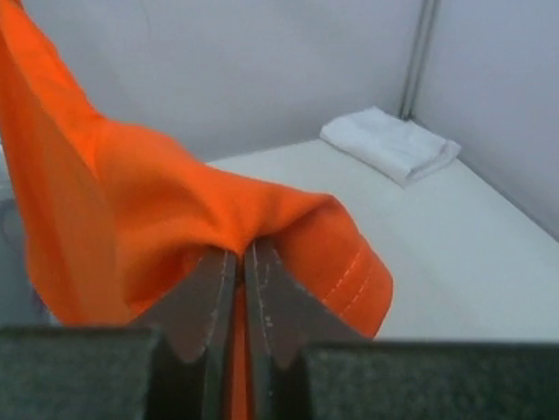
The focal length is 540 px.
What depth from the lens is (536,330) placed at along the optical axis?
82.4cm

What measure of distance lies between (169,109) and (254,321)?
3.319 ft

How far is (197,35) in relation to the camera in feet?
3.20

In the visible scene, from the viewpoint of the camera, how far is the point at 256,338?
3.00 inches

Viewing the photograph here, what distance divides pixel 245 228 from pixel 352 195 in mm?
921

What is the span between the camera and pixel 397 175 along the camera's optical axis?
1.06 m

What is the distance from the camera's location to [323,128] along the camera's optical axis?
116.0 centimetres

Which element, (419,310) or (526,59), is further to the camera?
(526,59)

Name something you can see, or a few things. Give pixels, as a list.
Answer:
- orange shirt [76, 187]

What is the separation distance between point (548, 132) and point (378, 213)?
32.9 cm

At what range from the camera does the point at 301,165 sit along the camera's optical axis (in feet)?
3.60

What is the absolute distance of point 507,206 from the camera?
1.05m

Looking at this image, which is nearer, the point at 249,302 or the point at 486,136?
the point at 249,302

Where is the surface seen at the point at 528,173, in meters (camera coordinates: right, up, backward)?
(0.464, 0.070, -1.033)

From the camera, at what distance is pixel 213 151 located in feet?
3.80

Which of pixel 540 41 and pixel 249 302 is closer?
pixel 249 302

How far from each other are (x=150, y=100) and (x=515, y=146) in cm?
70.6

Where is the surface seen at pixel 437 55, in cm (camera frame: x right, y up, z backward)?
(34.3, 33.8, -117.6)
